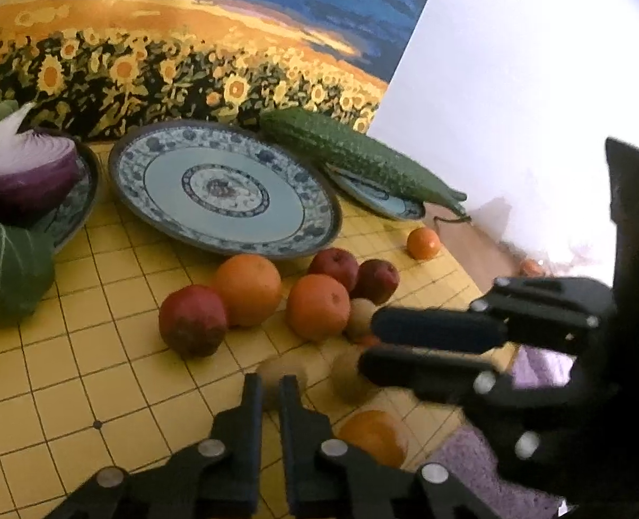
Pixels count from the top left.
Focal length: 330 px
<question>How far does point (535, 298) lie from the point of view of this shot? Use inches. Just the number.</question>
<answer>5</answer>
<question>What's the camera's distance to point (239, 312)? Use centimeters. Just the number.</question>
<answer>14</answer>
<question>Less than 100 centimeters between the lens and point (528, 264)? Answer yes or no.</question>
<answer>Yes.</answer>
